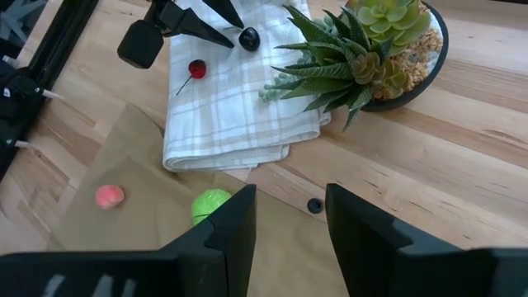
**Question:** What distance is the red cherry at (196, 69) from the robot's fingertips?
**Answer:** That's about 277 mm.

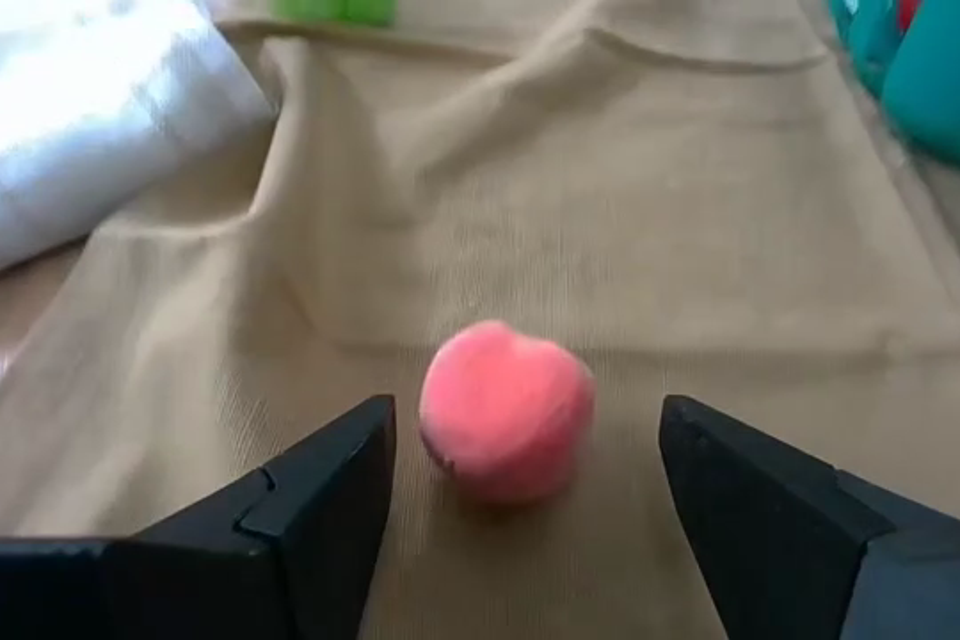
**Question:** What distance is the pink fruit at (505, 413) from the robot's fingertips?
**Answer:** That's about 16 mm.

